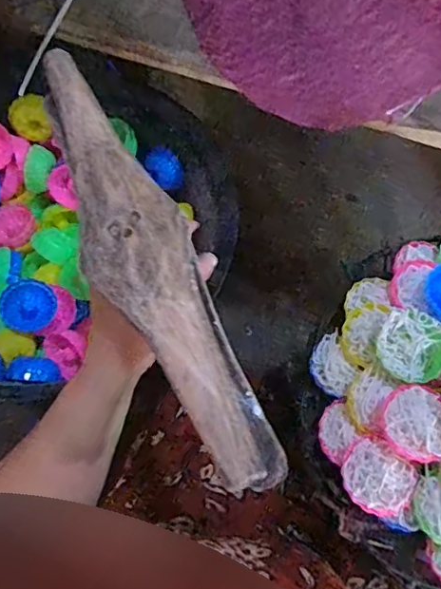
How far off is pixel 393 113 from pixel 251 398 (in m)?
0.375

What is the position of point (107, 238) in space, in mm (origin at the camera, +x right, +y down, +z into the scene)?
(-66, -33, 314)

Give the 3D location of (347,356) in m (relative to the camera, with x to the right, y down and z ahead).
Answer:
(0.115, 0.057, 0.476)

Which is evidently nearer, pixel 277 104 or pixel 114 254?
pixel 114 254

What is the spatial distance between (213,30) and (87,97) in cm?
27.4

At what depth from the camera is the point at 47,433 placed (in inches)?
15.78

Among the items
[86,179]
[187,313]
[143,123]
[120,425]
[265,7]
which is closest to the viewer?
[187,313]

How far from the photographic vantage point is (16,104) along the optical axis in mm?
664

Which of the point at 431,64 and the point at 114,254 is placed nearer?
the point at 114,254

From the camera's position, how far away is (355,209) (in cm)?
103.4

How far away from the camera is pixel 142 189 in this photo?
1.066 ft

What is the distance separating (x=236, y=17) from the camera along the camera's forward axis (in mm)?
576

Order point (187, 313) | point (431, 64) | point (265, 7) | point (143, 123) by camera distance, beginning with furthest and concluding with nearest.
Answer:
point (143, 123) → point (265, 7) → point (431, 64) → point (187, 313)

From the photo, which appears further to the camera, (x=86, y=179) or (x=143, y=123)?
(x=143, y=123)

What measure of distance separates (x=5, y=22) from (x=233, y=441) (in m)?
0.606

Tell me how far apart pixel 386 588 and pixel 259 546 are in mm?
214

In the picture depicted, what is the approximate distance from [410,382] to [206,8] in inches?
17.82

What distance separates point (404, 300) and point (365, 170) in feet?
1.951

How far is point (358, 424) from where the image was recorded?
44.2 centimetres

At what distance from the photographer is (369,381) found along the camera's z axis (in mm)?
450

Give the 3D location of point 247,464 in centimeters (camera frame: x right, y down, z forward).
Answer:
(1.3, 8.3, 25.7)

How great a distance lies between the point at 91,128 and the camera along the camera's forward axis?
34.9 centimetres

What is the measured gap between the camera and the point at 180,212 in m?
0.321
